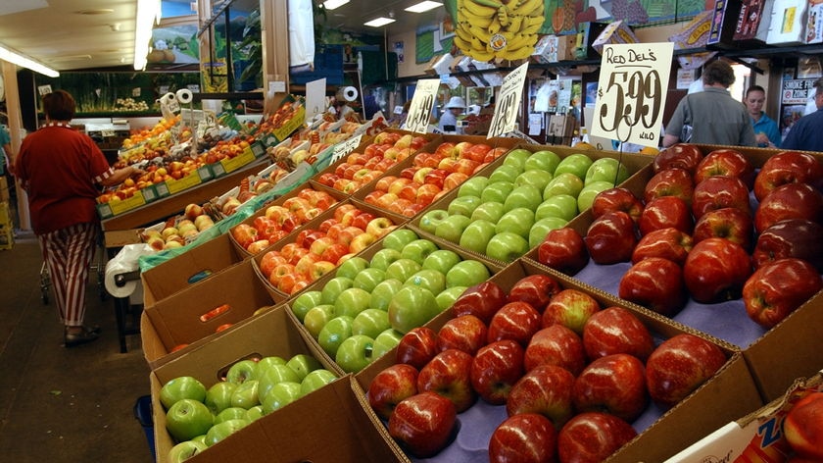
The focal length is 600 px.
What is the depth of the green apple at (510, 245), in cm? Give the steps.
Opposite edges: (486, 249), (529, 248)
True size: about 14.8 cm
Size in pixels = sqrt((529 - 486)^2 + (249 - 248)^2) = 43 px
Distance = focal length * true size / size in pixels = 600 * 14.8 / 43 = 206.5 cm
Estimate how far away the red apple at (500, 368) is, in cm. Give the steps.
Opposite edges: (497, 341), (497, 405)
True size: about 14.5 cm
Size in pixels = 405 - 341 = 64 px
Distance = focal length * true size / size in pixels = 600 * 14.5 / 64 = 135.9 cm
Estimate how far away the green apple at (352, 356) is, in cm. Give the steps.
Opposite edges: (335, 356), (371, 356)
True size: about 11.1 cm
Size in pixels = 371 - 335 = 36 px
Distance = focal length * true size / size in pixels = 600 * 11.1 / 36 = 185.0 cm
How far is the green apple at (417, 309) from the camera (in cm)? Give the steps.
Opposite edges: (388, 319), (435, 297)
True size: about 15.6 cm
Size in pixels = sqrt((435 - 388)^2 + (319 - 297)^2) = 52 px
Distance = focal length * true size / size in pixels = 600 * 15.6 / 52 = 180.0 cm
